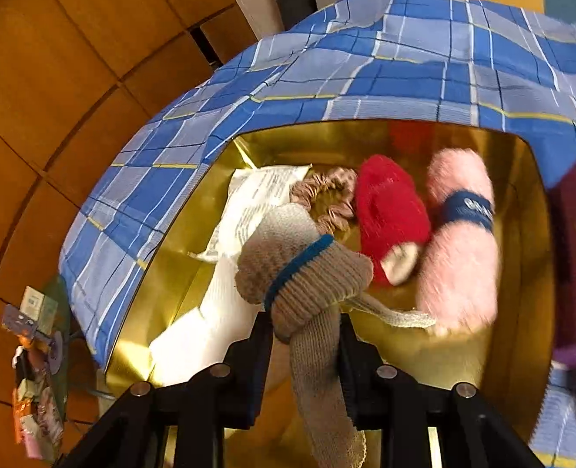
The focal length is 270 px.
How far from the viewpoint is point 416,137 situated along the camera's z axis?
7.27 inches

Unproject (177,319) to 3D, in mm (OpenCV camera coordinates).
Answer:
(-106, 79, 228)

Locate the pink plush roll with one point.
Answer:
(460, 249)

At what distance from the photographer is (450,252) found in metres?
0.12

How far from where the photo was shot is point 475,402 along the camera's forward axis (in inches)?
2.02

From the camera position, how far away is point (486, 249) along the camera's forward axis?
0.11 metres

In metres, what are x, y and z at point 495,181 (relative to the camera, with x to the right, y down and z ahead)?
(0.169, -0.046, 0.168)

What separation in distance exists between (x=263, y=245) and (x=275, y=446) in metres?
0.14

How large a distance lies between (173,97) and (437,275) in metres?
1.07

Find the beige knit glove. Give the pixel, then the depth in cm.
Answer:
[303,275], 10.4 cm

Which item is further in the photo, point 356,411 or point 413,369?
point 413,369

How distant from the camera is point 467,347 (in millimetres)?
126

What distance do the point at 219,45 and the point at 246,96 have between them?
0.84 metres

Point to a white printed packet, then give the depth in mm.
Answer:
(256, 202), 219 mm

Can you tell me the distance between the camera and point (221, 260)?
0.670 ft

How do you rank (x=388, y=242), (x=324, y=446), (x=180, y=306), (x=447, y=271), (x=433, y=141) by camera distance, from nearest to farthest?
(x=324, y=446), (x=447, y=271), (x=388, y=242), (x=433, y=141), (x=180, y=306)

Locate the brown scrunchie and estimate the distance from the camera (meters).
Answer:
[325, 197], 0.211 meters

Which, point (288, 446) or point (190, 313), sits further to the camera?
point (190, 313)

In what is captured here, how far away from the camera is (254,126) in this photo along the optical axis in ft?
1.17

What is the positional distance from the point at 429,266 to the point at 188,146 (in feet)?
1.40

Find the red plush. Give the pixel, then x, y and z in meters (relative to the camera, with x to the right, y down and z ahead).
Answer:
(390, 218), at (0.062, -0.010, 0.154)

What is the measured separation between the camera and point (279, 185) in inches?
8.88

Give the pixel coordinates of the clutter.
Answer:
(35, 375)
